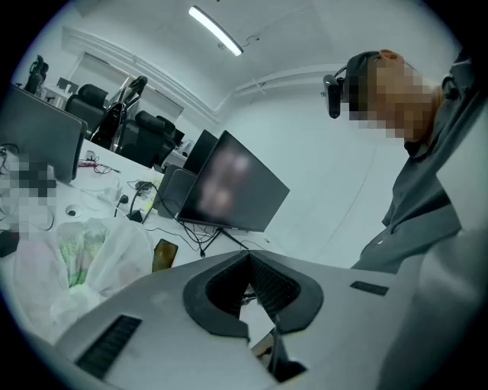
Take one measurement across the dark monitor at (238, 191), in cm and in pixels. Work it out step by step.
True size ≈ 35.9 cm
Edges: (218, 226), (258, 158)
Apparent size = sqrt((258 - 218)^2 + (226 - 158)^2) = 79 px
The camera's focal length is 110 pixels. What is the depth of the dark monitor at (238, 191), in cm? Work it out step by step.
Distance = focal length * true size / apparent size = 110 * 35.9 / 79 = 50.0 cm
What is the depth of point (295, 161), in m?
1.23
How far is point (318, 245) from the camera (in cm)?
82.7
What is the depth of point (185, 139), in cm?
282.6
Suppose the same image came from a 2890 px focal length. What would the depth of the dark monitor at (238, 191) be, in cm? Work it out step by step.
Distance = focal length * true size / apparent size = 2890 * 35.9 / 79 = 1313.3 cm
